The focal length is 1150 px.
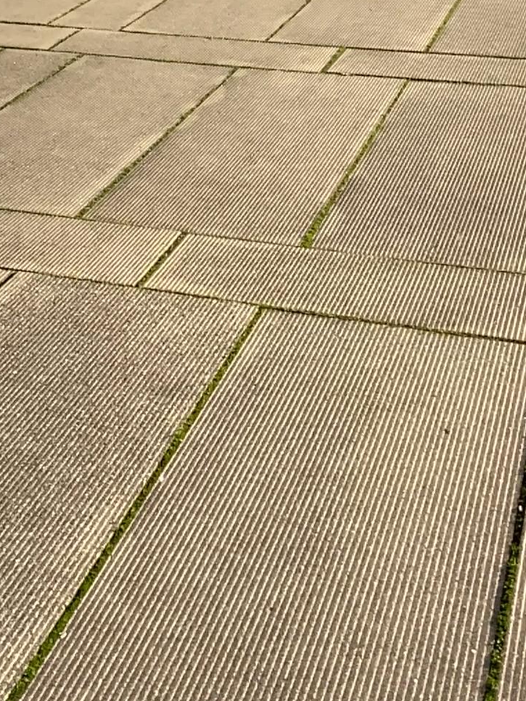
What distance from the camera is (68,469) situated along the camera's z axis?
8.02ft

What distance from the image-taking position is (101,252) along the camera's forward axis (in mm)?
3373

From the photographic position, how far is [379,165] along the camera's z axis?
3.97 meters

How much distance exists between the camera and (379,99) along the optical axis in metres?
4.55

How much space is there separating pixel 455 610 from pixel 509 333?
1050 mm

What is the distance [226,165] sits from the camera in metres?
3.97

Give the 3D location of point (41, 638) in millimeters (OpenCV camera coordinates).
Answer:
(-90, 117, 465)

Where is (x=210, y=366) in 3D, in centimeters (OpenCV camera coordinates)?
(-13, 4, 283)

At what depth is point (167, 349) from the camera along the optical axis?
2.89 metres

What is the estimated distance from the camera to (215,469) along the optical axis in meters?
2.45

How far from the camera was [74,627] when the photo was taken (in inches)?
81.1

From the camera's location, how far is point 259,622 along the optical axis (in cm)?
206

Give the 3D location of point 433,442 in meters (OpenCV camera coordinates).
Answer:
(0.37, 0.20, 2.55)
